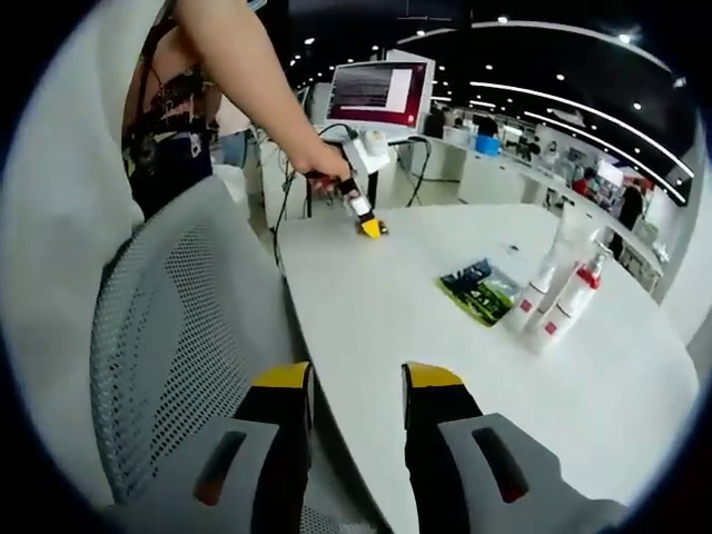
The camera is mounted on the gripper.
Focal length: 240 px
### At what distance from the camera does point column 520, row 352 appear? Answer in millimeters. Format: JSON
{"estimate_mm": 243}

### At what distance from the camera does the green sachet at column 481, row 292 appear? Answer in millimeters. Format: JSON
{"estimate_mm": 337}

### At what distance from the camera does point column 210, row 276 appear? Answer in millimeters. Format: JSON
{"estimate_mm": 186}

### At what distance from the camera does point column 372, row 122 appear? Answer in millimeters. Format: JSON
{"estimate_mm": 623}

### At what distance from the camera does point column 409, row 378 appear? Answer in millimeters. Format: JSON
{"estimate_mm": 94}

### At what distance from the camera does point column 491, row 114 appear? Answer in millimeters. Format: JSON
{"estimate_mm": 4131}

